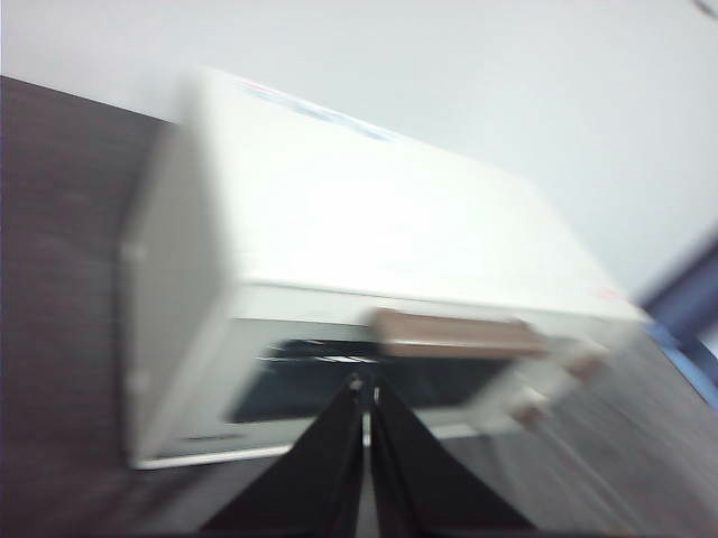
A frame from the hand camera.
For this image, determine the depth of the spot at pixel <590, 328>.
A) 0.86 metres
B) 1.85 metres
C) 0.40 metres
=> C
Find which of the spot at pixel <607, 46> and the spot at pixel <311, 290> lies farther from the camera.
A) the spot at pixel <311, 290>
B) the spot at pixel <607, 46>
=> B
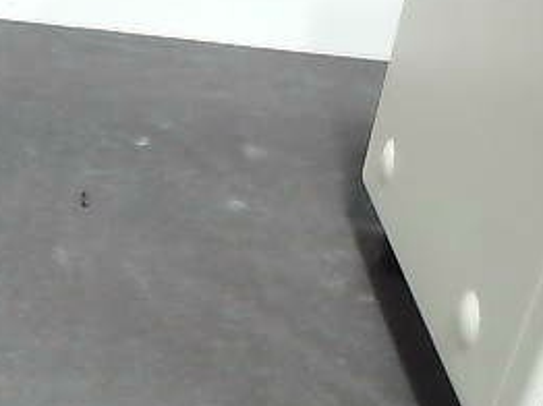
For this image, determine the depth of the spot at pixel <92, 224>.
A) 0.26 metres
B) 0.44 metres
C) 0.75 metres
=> B
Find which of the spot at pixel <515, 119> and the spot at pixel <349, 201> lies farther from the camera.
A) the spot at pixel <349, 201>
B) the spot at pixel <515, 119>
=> A
